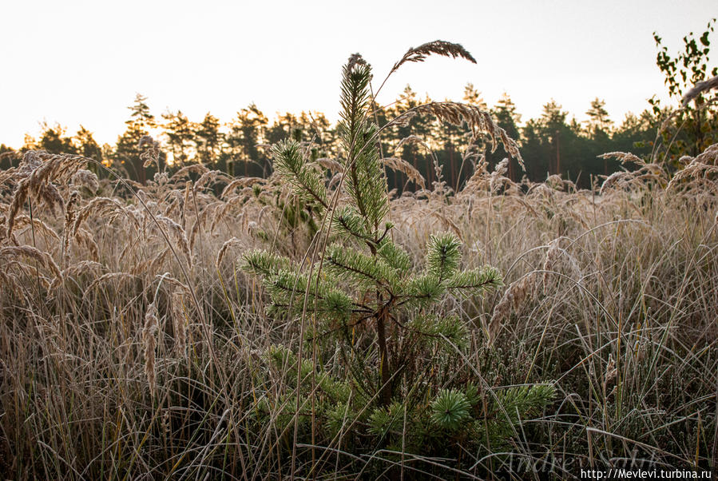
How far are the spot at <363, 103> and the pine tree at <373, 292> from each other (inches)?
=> Approximately 15.4 in
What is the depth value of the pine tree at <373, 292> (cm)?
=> Approximately 98.8 cm
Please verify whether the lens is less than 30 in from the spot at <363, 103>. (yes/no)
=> No
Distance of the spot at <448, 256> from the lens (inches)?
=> Approximately 34.6 in
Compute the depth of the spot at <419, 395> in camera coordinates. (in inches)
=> Approximately 42.4 in
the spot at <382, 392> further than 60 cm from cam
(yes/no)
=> Yes
